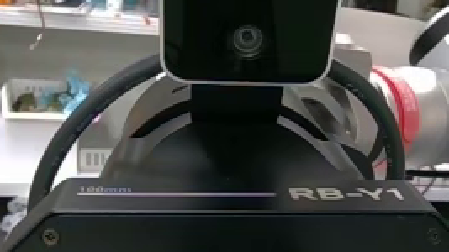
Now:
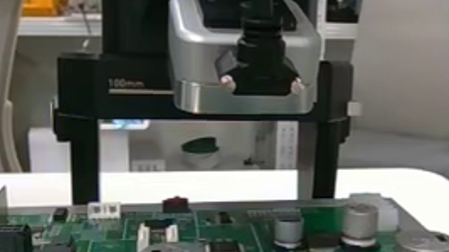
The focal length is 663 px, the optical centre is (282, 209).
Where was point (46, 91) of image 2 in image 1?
out of view
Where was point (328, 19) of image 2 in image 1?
hidden
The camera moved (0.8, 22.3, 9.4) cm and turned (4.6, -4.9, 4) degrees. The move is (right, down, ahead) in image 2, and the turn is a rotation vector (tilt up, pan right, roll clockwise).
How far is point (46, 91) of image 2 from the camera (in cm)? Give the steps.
In image 1: out of view, so can't triangulate
Depth by eye ≈ 269.5 cm
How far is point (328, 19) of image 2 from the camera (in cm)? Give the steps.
In image 1: hidden, so can't triangulate
Depth by eye ≈ 264.7 cm
